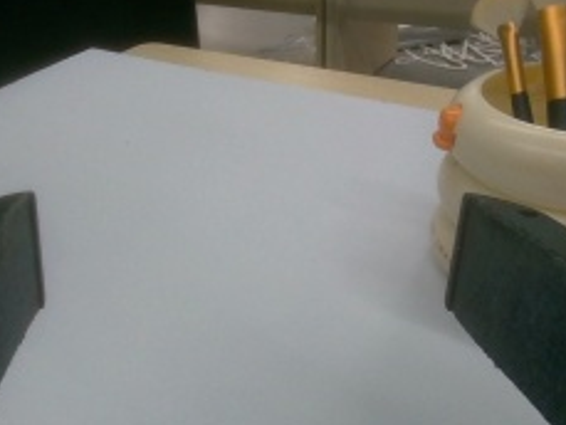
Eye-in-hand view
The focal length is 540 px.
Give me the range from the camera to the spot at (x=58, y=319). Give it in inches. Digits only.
11.3
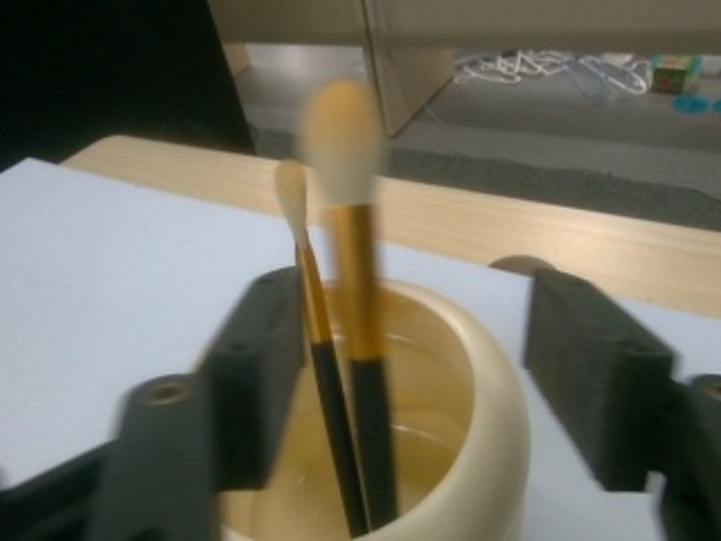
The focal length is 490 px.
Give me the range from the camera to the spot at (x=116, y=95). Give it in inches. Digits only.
52.9
